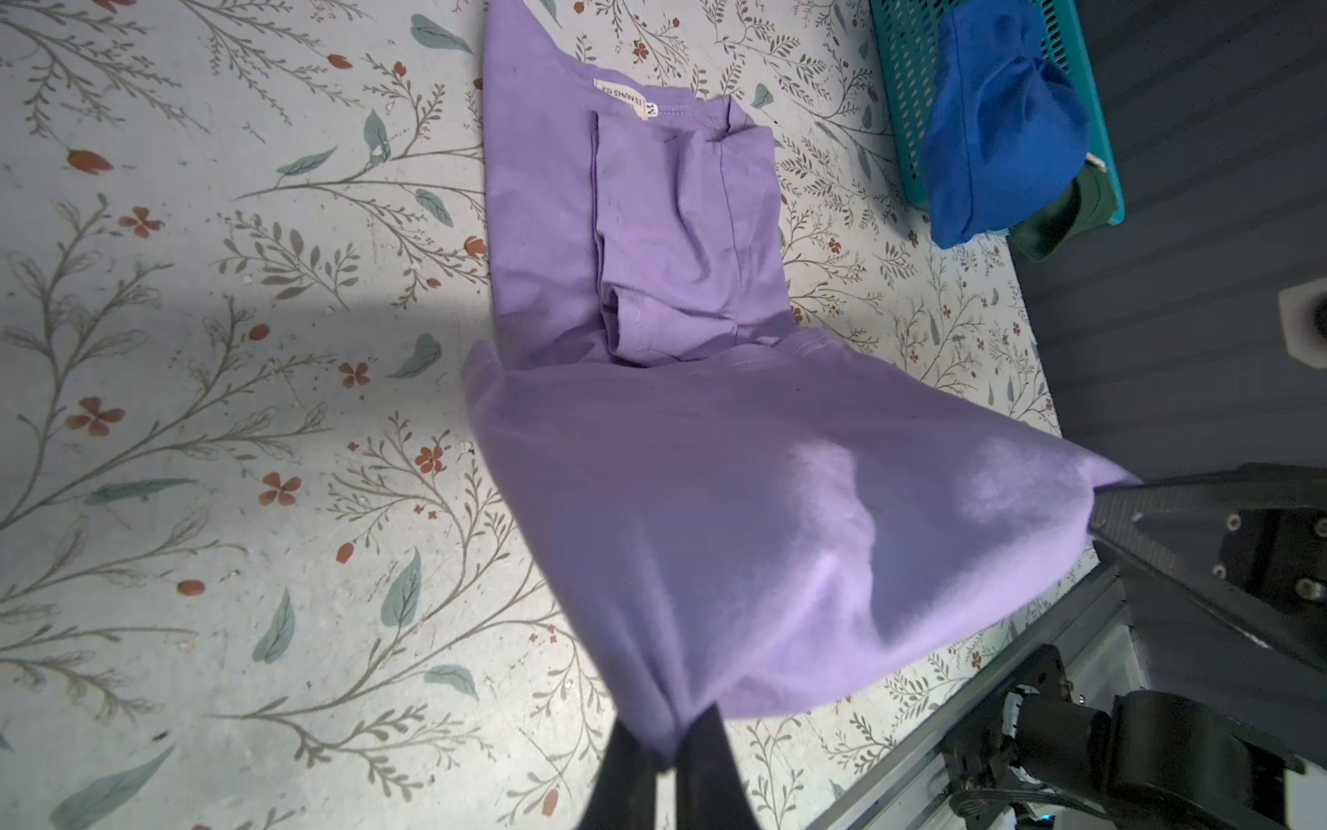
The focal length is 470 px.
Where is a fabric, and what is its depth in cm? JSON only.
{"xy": [1006, 131], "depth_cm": 36.0}
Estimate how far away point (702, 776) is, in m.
0.06
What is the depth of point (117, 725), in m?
0.16
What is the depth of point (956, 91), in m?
0.37
